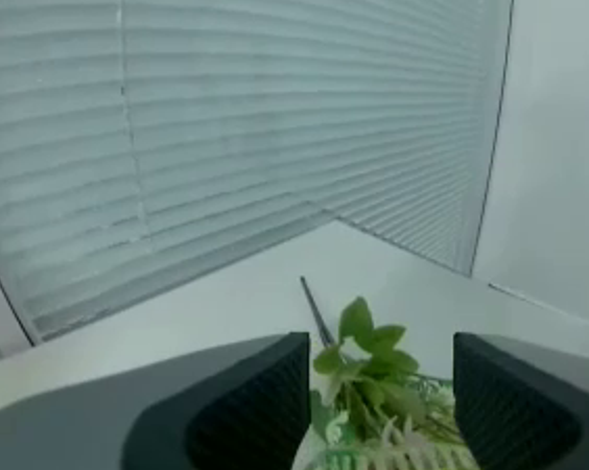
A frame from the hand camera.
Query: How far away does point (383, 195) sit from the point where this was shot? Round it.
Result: 0.55m
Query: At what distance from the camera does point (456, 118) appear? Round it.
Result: 0.61m
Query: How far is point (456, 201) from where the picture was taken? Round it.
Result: 0.73m
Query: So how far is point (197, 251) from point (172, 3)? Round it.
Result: 0.26m
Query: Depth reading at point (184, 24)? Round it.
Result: 0.27m
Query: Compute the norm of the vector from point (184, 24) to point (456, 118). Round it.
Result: 0.58m
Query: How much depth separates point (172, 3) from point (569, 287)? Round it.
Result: 0.42m
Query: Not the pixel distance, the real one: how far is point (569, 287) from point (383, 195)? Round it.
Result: 0.66m
